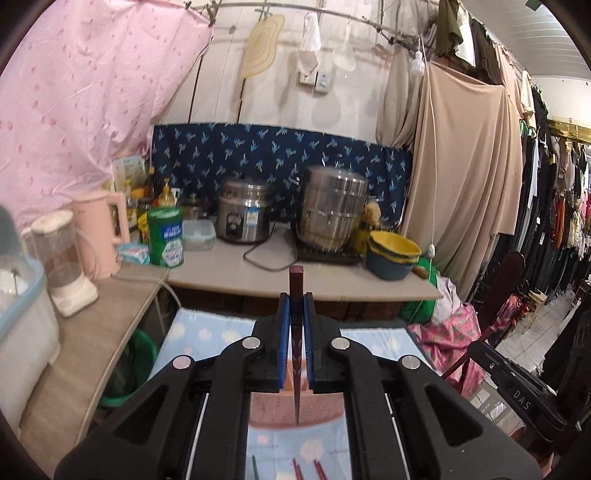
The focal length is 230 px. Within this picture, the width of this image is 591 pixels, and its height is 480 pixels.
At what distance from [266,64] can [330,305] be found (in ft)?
3.483

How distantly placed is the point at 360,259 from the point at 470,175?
881mm

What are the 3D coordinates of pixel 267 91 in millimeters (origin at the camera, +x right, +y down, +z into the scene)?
(-157, -811, 1043)

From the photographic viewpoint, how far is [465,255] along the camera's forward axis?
111.9 cm

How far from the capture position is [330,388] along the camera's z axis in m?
0.062

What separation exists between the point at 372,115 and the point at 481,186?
30.71 inches

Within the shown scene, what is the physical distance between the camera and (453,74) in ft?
2.770

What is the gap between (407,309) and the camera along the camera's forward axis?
97.6 cm

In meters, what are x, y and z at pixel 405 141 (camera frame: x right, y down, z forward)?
(0.635, -0.566, 1.120)

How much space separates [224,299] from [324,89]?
45.42 inches

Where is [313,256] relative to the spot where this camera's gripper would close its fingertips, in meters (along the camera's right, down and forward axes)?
(0.069, 0.033, 0.767)

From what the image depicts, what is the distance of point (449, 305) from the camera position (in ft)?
2.992

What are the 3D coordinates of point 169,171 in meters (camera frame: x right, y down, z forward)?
(-0.691, -0.370, 1.064)

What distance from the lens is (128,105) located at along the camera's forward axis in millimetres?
645

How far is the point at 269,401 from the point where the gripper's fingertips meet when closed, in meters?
0.235

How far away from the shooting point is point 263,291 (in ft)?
2.218

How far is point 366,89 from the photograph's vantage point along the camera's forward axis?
109.3 centimetres

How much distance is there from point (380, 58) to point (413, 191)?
0.887 meters

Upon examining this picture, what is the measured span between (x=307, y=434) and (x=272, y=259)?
0.653 metres

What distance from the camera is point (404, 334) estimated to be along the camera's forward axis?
60.2 cm

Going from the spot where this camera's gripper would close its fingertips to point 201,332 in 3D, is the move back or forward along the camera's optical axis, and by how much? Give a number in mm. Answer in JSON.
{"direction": "forward", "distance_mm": 351}

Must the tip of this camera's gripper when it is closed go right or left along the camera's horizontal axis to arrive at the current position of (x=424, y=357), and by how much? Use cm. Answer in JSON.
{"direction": "right", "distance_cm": 36.6}

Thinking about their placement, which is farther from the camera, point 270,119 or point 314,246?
point 270,119

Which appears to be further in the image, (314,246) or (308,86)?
(308,86)
